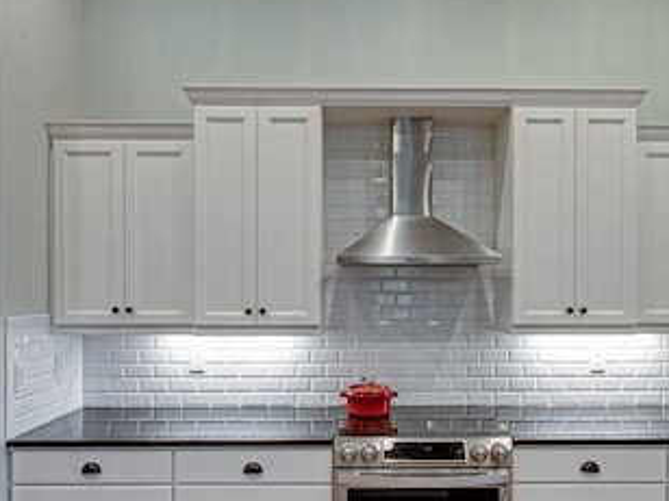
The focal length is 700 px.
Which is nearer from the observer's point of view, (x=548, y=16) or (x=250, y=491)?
(x=250, y=491)

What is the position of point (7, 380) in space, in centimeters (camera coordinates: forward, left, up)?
(304, 141, -57)

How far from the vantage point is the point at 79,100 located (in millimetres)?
3851

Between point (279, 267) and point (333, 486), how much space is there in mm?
1068

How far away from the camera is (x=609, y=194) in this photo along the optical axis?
132 inches

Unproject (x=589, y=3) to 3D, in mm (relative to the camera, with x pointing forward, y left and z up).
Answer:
(3861, -1405, 1345)

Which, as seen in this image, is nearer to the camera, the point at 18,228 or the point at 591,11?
the point at 18,228

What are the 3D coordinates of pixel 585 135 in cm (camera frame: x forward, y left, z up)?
(338, -123, 55)

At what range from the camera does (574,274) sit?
3.35 m

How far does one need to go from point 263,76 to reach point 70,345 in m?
1.76

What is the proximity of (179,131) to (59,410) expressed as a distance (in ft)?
5.00

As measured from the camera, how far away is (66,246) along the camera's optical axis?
3.47 meters

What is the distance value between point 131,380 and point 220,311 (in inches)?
30.8

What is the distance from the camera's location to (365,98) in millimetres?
3431

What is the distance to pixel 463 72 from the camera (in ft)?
12.6

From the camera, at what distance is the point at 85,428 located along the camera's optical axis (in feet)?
10.7

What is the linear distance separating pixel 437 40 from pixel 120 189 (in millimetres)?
1858

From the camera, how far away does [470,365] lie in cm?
374

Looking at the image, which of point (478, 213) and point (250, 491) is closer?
point (250, 491)

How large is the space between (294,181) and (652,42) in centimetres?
216

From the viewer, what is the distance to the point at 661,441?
2.96 meters
